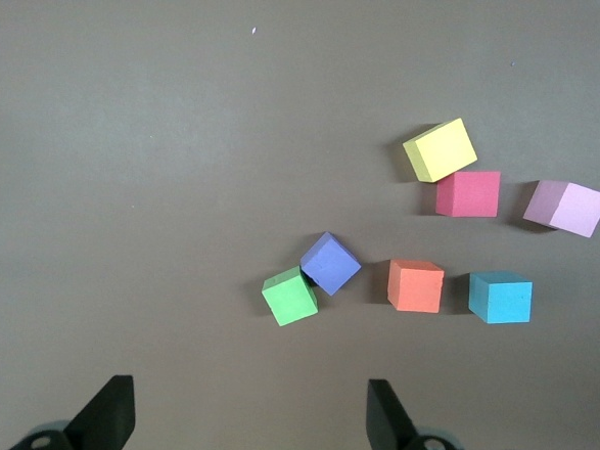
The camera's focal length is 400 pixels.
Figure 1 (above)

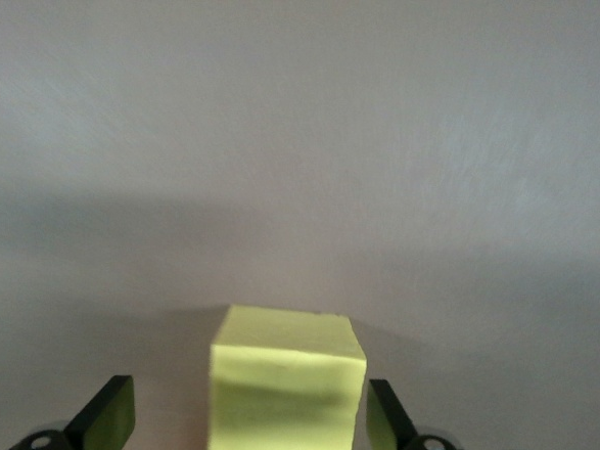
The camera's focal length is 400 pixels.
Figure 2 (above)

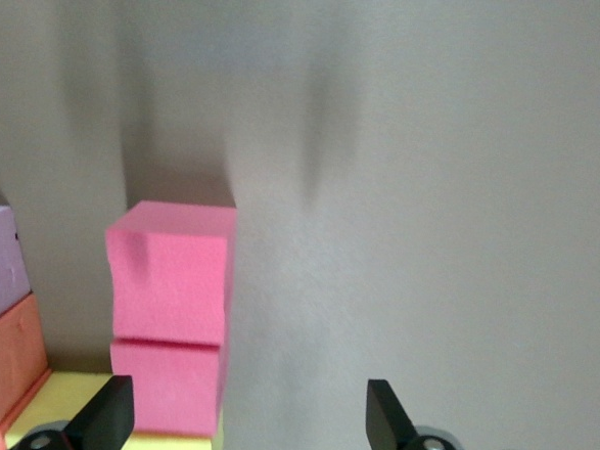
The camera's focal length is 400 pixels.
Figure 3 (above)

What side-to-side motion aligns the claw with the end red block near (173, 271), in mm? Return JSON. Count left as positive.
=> {"left_mm": 38}
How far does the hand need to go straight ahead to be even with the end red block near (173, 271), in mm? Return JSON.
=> {"value_mm": 28}
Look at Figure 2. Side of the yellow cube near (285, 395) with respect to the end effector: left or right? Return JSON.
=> {"value": "right"}
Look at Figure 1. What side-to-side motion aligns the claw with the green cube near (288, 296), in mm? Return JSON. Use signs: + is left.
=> {"left_mm": -27}
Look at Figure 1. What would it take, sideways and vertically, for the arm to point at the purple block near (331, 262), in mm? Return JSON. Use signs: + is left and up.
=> {"left_mm": -86, "up_mm": 11}
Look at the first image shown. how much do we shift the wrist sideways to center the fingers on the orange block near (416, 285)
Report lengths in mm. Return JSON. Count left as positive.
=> {"left_mm": -205}
